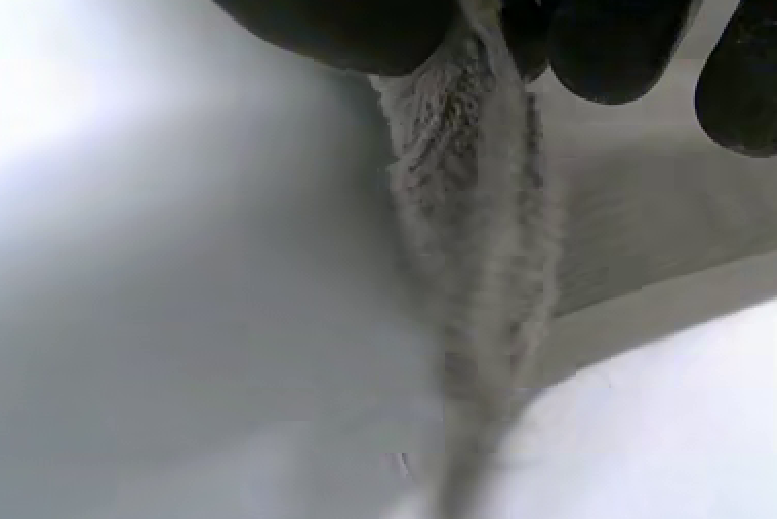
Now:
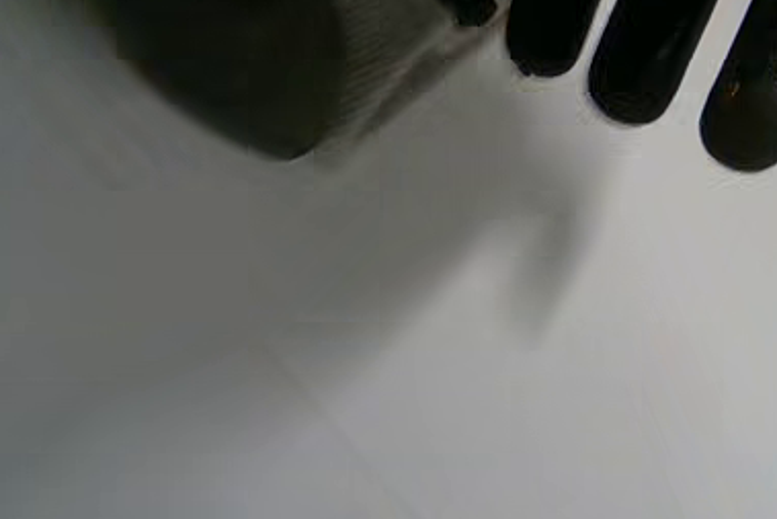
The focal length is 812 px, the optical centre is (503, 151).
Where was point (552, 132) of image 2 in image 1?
[758, 501]
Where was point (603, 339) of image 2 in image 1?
out of view
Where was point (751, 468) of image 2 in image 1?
out of view
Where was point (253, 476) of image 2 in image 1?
out of view
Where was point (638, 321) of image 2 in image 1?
out of view
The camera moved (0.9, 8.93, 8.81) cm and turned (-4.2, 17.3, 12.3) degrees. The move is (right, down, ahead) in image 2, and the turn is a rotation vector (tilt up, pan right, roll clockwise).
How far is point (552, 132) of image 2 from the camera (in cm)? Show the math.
In image 1: (758, 501)
Lens distortion: small
With the camera's turn undone = (758, 501) rotated by (4.2, -17.3, -12.3) degrees = (560, 383)
Shift in y = 383 - 132 = 251 px
Pixels from centre = 383 - 151 = 232 px
Depth = (focal length × move down - pixels from centre × move ahead) / shift = (812 × 8.93 - 232 × 8.81) / 251 = (7251.16 - 2043.92) / 251 = 5207.24 / 251 = 20.7 cm
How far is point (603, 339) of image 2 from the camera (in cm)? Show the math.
In image 1: out of view, so can't triangulate
Estimated depth ≈ 18.0 cm
